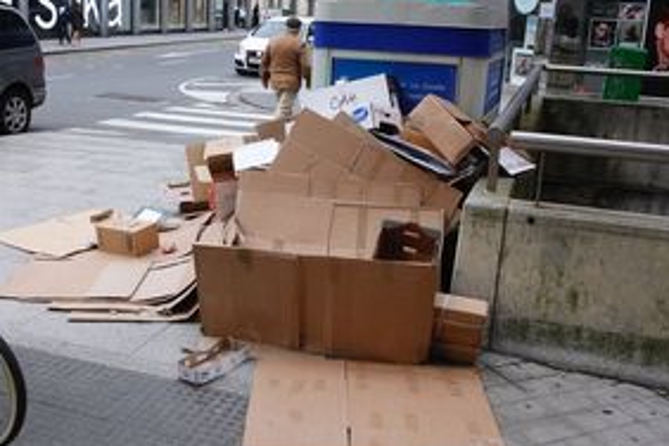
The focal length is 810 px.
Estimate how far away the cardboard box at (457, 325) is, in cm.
425.4
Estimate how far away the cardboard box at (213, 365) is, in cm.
425.2
